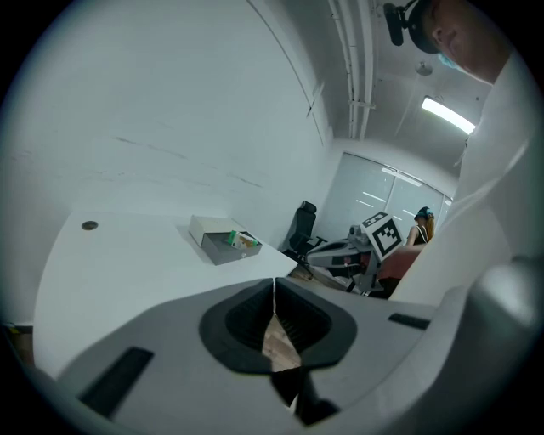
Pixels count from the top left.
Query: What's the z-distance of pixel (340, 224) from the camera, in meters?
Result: Estimated at 2.090m.
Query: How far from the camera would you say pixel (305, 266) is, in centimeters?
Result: Roughly 206.3cm from the viewpoint.
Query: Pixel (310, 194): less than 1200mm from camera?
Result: No
